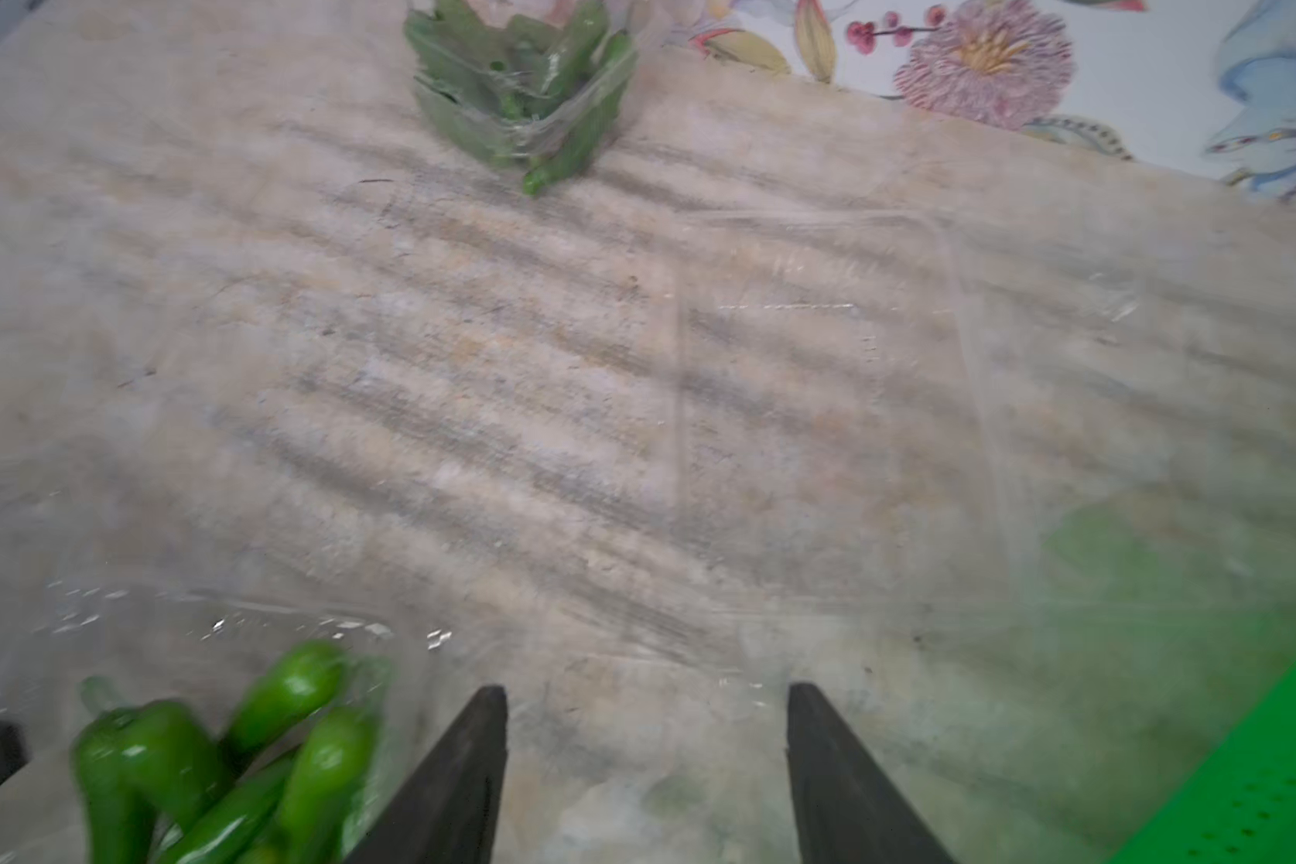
the slim green pepper located at (x=179, y=773) range from camera = 17.9 cm
true length of the slim green pepper located at (x=179, y=773) = 3.9 cm
